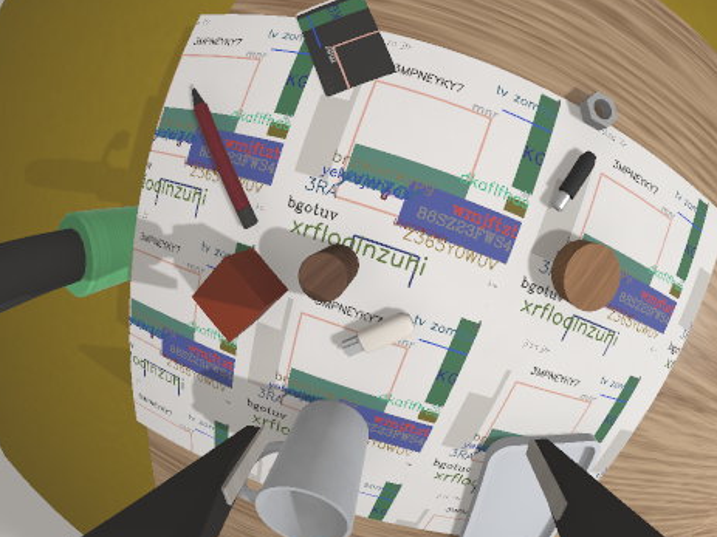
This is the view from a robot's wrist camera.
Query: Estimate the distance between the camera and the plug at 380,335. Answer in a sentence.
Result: From the viewpoint of this photo, the plug at 380,335 is 23.1 centimetres away.
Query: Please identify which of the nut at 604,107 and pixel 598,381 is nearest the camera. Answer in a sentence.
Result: Comparing the nut at 604,107 and pixel 598,381, the smaller distance from the camera belongs to the nut at 604,107.
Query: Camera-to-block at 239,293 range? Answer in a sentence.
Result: From the look of it, the block at 239,293 is 21.1 centimetres from the camera.
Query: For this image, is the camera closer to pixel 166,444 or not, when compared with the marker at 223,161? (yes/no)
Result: No
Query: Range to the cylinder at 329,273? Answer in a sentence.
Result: From where the picture was taken, the cylinder at 329,273 is about 19.4 centimetres away.
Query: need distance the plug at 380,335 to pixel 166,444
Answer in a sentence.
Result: Measured point to point, the plug at 380,335 and pixel 166,444 are 30.9 centimetres apart.
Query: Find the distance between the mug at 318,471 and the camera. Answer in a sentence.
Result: The mug at 318,471 sits 18.2 centimetres from the camera.
